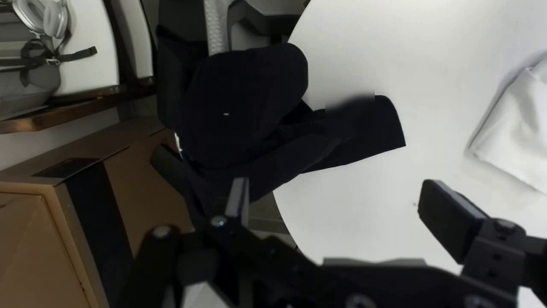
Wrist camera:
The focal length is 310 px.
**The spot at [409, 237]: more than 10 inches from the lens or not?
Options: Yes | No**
Yes

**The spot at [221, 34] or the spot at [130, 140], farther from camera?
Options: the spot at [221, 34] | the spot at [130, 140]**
the spot at [130, 140]

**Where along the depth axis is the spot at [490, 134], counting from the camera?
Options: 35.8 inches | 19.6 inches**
19.6 inches

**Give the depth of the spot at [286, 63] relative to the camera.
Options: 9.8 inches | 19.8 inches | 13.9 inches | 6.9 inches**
13.9 inches

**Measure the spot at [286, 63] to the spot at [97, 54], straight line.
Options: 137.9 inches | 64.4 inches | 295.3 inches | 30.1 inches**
30.1 inches

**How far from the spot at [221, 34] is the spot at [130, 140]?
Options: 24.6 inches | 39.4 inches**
39.4 inches

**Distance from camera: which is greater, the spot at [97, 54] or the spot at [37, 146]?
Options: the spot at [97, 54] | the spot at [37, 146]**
the spot at [37, 146]

